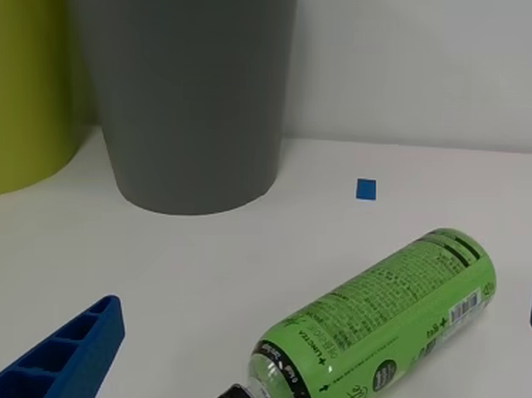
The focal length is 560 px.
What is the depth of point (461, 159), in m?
0.617
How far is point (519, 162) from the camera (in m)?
0.617
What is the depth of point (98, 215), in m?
0.485
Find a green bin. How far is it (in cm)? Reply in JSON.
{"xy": [27, 60], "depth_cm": 47.5}
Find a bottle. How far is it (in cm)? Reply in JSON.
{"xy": [363, 339], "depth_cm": 29.9}
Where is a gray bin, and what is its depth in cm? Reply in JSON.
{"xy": [189, 75], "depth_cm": 42.4}
